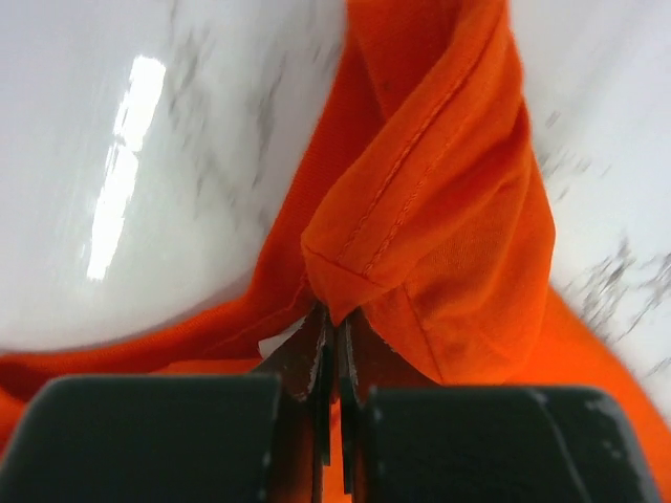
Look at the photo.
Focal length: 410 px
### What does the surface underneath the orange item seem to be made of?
It seems to be made of white and grey marble, or something that looks like it.

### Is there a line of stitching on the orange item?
Yes, along a folded edge

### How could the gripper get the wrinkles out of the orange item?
Pull it gently by the edges

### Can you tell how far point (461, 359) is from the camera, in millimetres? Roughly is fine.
163

